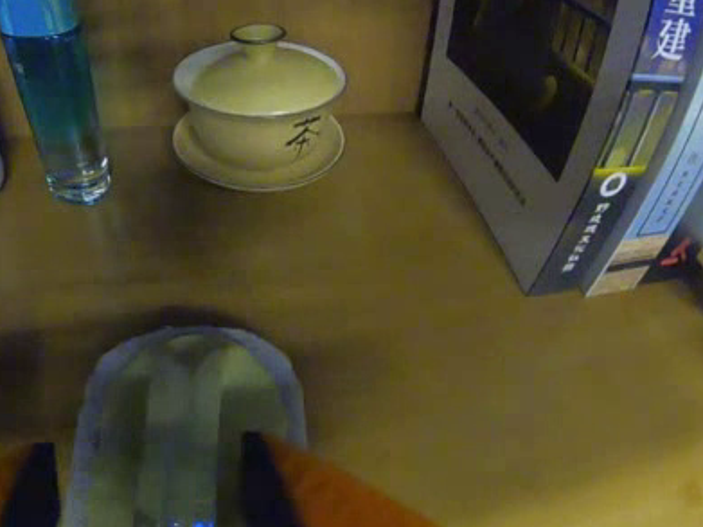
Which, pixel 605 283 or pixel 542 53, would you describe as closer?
pixel 542 53

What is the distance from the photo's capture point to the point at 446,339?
25.4 cm

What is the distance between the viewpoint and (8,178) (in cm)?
29.3

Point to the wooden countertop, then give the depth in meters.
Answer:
[473,342], 0.254 meters

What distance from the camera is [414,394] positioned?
232mm

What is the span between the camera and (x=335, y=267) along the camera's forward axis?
27.8cm

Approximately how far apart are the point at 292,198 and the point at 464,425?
162 millimetres

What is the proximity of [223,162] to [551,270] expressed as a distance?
0.571 ft

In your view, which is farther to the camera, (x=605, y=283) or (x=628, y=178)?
(x=605, y=283)

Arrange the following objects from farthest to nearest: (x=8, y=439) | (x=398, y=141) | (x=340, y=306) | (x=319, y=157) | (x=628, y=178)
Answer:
(x=398, y=141), (x=319, y=157), (x=340, y=306), (x=628, y=178), (x=8, y=439)

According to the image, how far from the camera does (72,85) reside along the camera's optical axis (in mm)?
235

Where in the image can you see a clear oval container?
(177,486)

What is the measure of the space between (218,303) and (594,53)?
0.648 ft

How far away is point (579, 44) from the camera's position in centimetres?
20.8

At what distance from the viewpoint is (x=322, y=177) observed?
0.329m

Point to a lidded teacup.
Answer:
(259,108)

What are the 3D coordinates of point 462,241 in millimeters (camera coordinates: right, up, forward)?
(58, 12, 301)

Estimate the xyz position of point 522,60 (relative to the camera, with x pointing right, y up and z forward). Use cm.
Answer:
(8.6, 10.2, 25.3)

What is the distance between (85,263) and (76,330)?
0.045 metres

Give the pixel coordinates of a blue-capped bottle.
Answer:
(54,72)

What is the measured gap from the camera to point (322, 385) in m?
0.229
